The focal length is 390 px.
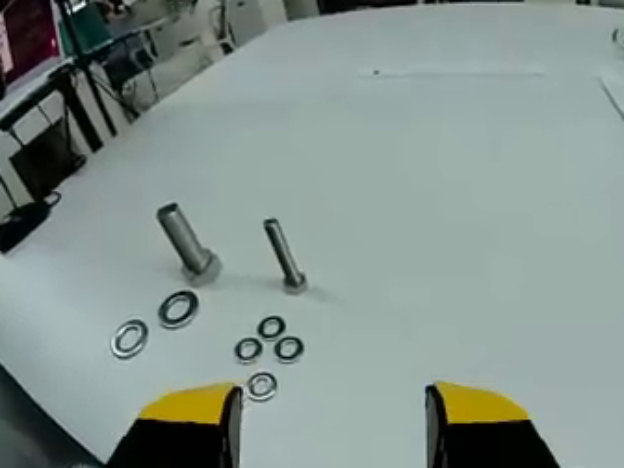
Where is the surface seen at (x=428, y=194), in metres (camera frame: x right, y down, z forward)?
(0.097, -0.033, 0.318)

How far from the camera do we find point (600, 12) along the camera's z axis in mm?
665

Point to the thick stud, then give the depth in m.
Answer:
(188, 238), 0.289 m

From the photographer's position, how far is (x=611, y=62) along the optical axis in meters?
0.44

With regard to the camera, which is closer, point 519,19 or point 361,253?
point 361,253

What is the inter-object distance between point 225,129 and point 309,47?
1.254 ft

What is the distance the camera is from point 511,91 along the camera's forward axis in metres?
0.42

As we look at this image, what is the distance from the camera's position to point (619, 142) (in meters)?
0.30

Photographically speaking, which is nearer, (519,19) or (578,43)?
(578,43)

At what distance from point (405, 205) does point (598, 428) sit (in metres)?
0.22

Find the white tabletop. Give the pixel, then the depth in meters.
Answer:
(494, 147), 0.343 meters

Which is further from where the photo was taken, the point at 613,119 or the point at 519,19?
the point at 519,19

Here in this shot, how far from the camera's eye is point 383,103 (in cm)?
47.5

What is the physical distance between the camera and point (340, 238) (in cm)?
30.5

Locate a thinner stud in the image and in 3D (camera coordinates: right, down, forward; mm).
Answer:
[283,255], at (-19, 14, 256)

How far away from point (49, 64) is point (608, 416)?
0.91 meters

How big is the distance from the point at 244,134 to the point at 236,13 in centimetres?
341.3

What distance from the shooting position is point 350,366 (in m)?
0.22

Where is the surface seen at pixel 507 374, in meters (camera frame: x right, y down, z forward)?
(0.106, 0.078, 0.186)

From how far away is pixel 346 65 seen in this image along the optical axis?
0.62 meters
